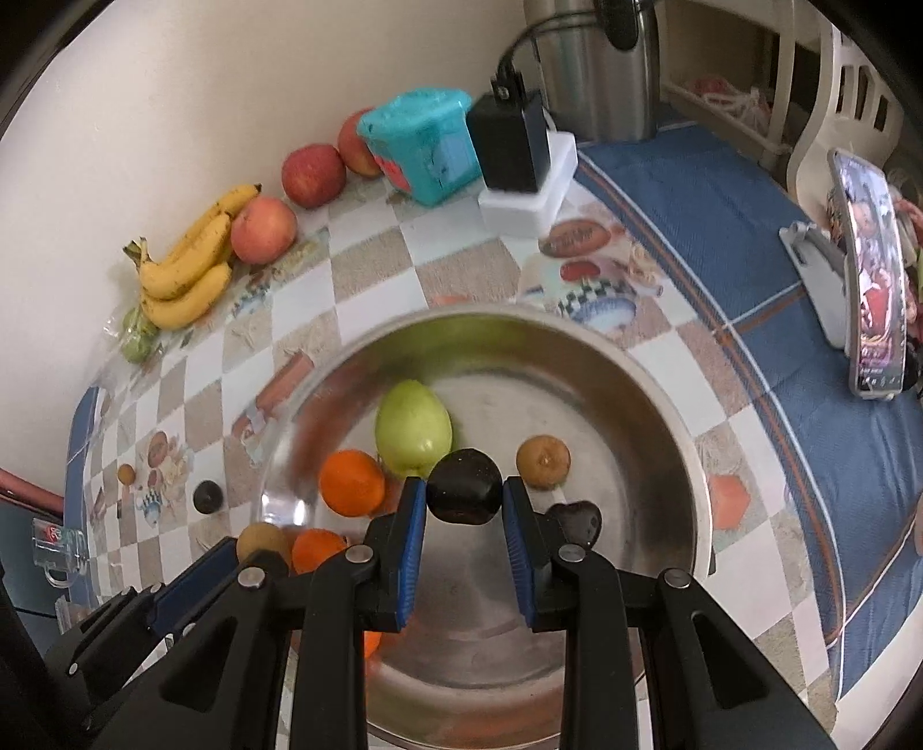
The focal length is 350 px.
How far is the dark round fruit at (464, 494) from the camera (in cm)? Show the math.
Actual span ≈ 2.7 cm
Edges: (464, 449), (464, 524)
Apparent span = 524 − 449 = 75 px
Depth = focal length × actual span ÷ apparent span = 350 × 2.7 ÷ 75 = 12.6 cm
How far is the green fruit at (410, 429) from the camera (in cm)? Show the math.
Actual span ≈ 4.0 cm
Edges: (383, 461), (438, 399)
Apparent span = √((438 − 383)² + (461 − 399)²) = 83 px
Depth = focal length × actual span ÷ apparent span = 350 × 4.0 ÷ 83 = 16.9 cm
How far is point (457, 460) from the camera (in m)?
0.124
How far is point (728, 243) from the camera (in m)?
0.184
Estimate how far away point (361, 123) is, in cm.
21.5
